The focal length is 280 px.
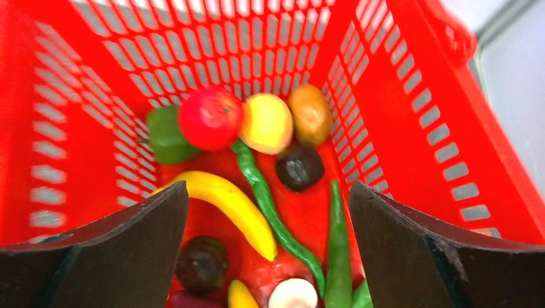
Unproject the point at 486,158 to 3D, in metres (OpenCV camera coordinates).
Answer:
(0.142, 0.002, 0.182)

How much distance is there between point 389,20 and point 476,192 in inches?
6.27

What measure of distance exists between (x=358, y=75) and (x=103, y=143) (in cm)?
27.2

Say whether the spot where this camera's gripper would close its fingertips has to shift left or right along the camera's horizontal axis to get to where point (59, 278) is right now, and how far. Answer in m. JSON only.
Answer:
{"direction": "left", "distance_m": 0.043}

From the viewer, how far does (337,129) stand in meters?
0.382

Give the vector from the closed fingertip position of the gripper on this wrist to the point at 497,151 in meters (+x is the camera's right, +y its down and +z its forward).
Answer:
(0.145, -0.019, 0.025)

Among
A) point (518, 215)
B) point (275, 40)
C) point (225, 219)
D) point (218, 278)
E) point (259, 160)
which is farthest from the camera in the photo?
point (259, 160)

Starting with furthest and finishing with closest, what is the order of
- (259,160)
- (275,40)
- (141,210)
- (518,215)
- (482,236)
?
(259,160) > (275,40) > (518,215) > (141,210) > (482,236)

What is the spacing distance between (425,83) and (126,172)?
0.296 metres

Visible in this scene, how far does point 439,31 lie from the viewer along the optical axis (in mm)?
199

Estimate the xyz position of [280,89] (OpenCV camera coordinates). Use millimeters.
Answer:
(14, -97, 411)

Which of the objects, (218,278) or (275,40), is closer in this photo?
(218,278)

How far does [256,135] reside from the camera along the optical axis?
352 millimetres

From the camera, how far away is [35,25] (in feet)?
0.681

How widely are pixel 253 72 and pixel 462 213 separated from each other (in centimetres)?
27.6

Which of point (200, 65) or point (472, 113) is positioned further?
point (200, 65)

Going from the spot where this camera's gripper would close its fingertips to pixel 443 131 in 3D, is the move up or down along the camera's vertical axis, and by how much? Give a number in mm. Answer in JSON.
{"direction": "up", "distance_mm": 35}

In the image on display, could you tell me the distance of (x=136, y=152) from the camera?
0.326 meters

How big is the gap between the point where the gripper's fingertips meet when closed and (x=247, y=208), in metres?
0.201

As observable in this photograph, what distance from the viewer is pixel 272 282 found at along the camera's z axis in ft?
1.116

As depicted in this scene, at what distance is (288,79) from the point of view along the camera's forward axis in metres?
0.397

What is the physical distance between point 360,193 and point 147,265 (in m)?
0.094

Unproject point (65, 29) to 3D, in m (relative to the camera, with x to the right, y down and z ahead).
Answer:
(-0.176, -0.108, 0.235)

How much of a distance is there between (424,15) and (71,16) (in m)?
0.289

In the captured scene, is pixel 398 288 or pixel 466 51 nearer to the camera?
pixel 398 288

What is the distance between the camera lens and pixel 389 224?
0.097 metres

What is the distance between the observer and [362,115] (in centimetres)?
31.5
